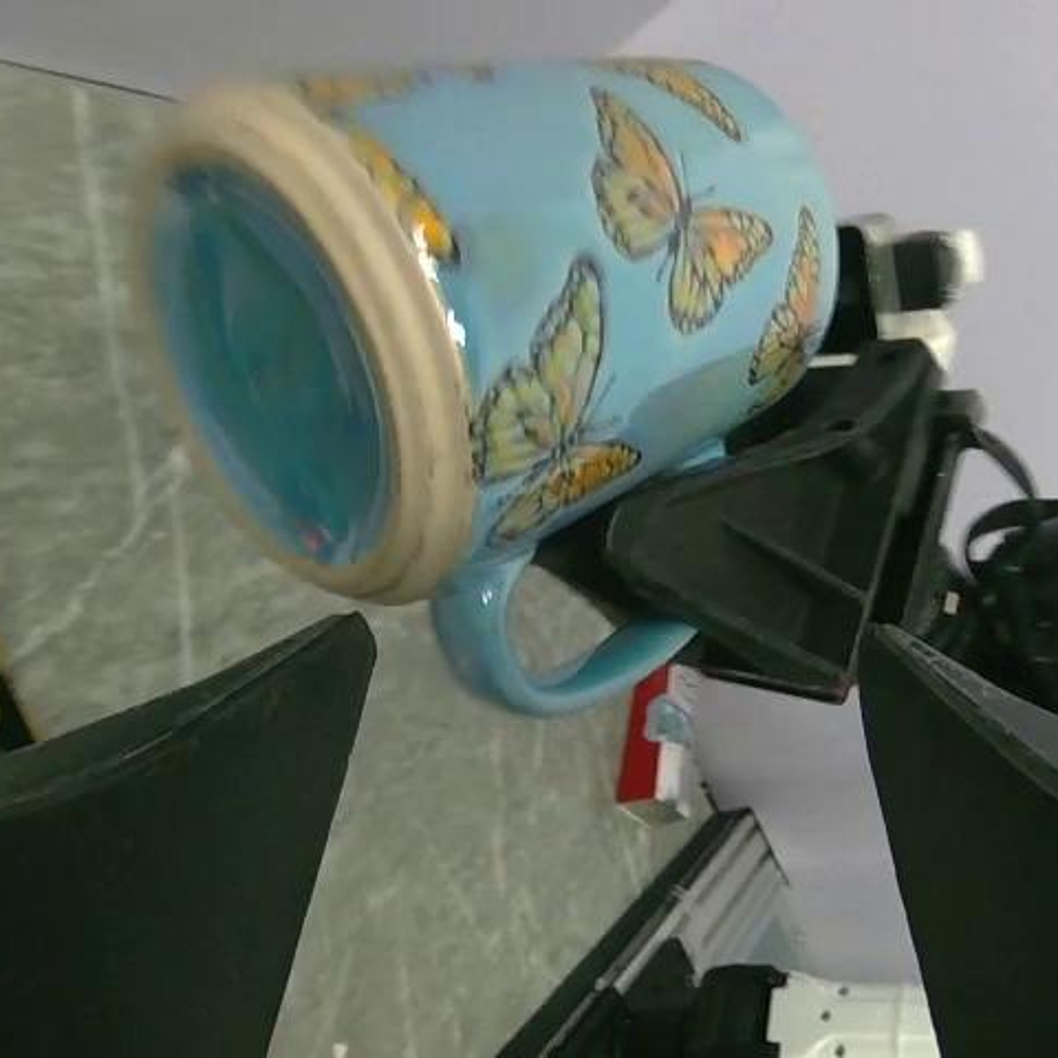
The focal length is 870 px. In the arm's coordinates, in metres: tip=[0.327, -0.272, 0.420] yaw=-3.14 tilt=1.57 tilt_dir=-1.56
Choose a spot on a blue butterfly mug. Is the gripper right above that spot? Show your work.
Blue butterfly mug: at (468, 298)
Where the gripper would land: (504, 686)
Gap right in the image ≈ -0.057 m
Gap up in the image ≈ 0.012 m
Image right, in the arm's axes = (cos(yaw), sin(yaw)) = (cos(-3.14), sin(-3.14)) = (-1.000, -0.002)
Image up, in the arm's axes = (-sin(yaw), cos(yaw)) = (0.002, -1.000)
Move = gap right * image right + gap up * image up = -0.057 * (-1.000, -0.002) + 0.012 * (0.002, -1.000) = (0.057, -0.012) m
Target = tip + move = (0.327, -0.272) + (0.057, -0.012) = (0.384, -0.284) m
Distance to move = sqrt(0.057^2 + (-0.012)^2) = 0.058 m
Lined up (within 0.02 m)? 0.058 >= 0.02, so no
